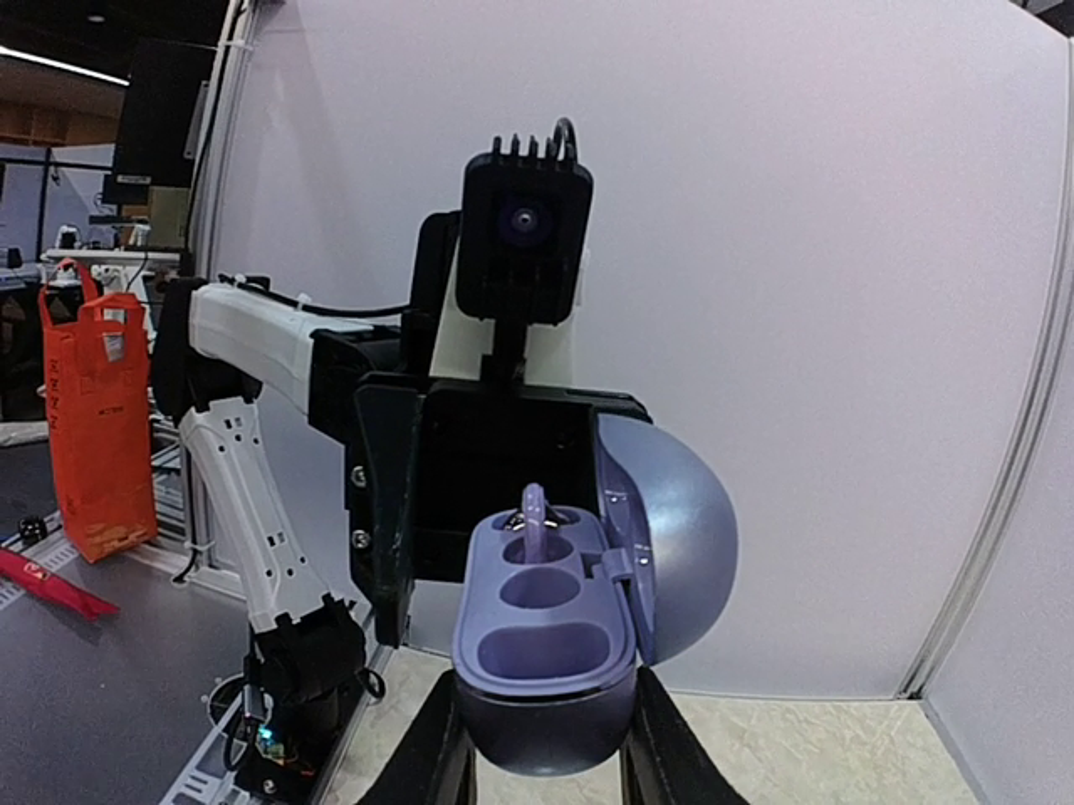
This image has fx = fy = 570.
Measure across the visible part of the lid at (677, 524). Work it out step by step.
Physical span ~ 2.3 cm
Opposite edges: (609, 544), (732, 509)
Span in the image = sqrt((732 - 609)**2 + (544 - 509)**2) = 128 px
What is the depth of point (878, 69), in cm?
47.2
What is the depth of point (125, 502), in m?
0.613
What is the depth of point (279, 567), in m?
0.416
